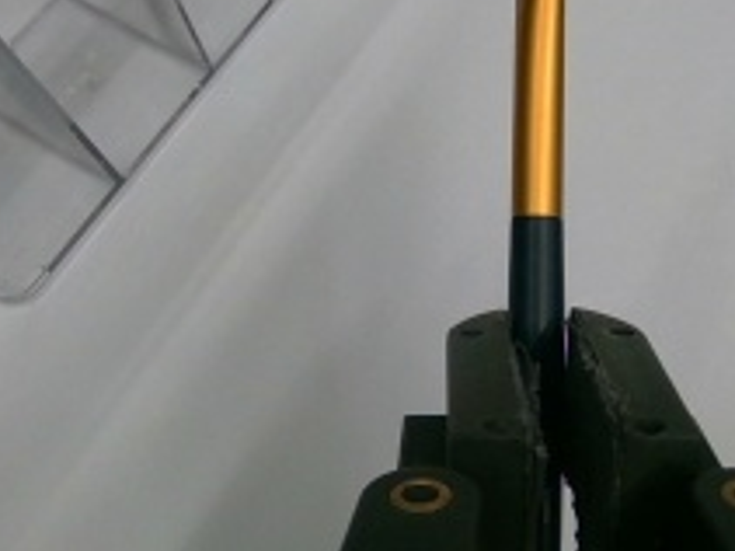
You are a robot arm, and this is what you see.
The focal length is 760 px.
Need depth of the thin makeup brush @ (538, 81) from the camera. Measure in centimetres. Return JSON. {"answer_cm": 9.1}
How far does the spot at pixel (109, 172) lie from the point of view of this shot in centimetres? Return JSON. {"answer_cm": 21.5}
Say whether the spot at pixel (137, 158) sits closer to the lens than the spot at pixel (552, 263) does. Return JSON. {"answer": false}
